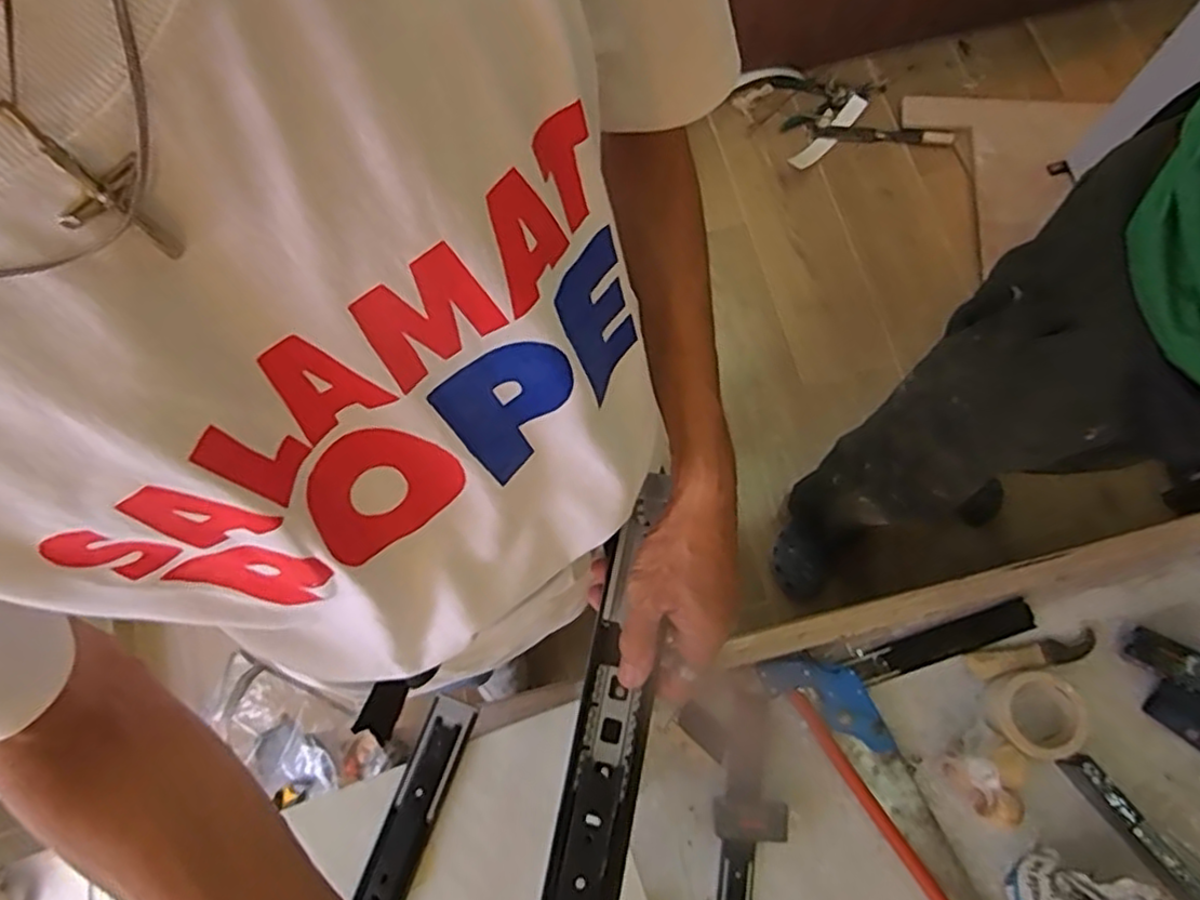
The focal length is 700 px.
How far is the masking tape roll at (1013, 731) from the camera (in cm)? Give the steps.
Opposite edges: (987, 713), (1087, 713)
Physical size parallel to the image plane ~ 13.2 cm
Size in pixels = 1087 - 987 = 100 px
Depth = focal length * physical size / size in pixels = 700 * 13.2 / 100 = 92.4 cm
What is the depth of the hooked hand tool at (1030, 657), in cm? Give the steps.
Opposite edges: (967, 667), (1095, 640)
Physical size parallel to the image plane ~ 17.9 cm
Size in pixels = sqrt((1095 - 967)**2 + (667 - 640)**2) = 131 px
Depth = focal length * physical size / size in pixels = 700 * 17.9 / 131 = 95.6 cm
